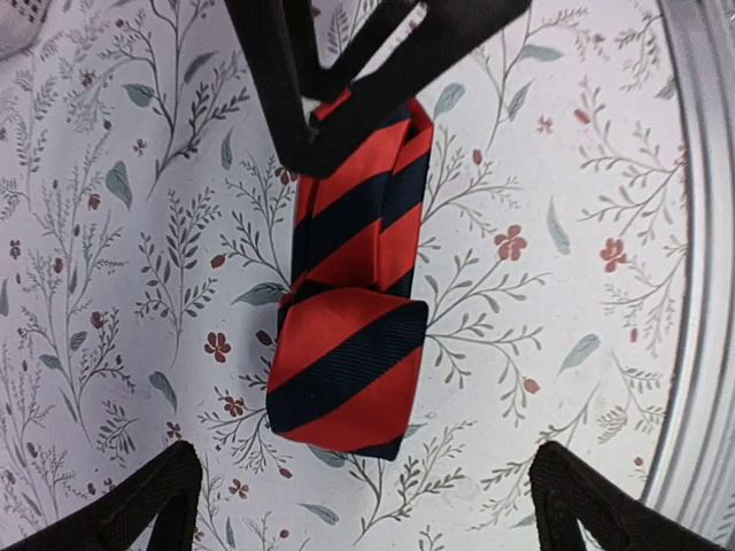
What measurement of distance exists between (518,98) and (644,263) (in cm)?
11.9

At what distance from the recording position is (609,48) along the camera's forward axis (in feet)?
0.602

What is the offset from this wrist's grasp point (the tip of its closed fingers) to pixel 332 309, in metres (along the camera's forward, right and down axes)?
(0.057, -0.013, -0.037)

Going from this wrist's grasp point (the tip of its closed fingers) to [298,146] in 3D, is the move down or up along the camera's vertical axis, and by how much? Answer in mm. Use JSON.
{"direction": "up", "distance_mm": 87}

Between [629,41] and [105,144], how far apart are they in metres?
0.349

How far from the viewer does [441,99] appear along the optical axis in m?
0.194

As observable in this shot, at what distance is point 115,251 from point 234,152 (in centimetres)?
10.1

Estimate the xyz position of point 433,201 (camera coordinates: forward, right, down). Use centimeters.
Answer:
(19.6, 3.5, -3.5)

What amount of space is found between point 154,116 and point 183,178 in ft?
0.164

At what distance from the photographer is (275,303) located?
204 millimetres

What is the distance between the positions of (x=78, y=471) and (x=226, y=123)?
0.282 meters

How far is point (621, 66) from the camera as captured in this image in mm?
183

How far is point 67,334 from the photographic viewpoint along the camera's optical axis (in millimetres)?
218

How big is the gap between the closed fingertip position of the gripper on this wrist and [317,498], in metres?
0.143

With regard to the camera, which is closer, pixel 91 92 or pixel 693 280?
pixel 693 280

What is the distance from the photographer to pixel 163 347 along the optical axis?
0.211 metres

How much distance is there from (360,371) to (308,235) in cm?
8.1

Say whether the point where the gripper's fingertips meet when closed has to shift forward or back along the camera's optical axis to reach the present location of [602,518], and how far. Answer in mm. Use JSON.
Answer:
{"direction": "back", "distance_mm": 39}

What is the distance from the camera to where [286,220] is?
202 millimetres

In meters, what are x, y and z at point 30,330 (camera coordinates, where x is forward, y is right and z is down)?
(0.222, -0.255, 0.046)

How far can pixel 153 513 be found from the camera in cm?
6.4

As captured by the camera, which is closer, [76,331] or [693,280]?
[693,280]

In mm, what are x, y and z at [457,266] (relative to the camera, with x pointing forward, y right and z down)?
(196, 47, -2)

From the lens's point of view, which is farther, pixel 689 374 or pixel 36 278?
pixel 36 278

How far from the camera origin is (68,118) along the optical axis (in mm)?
214
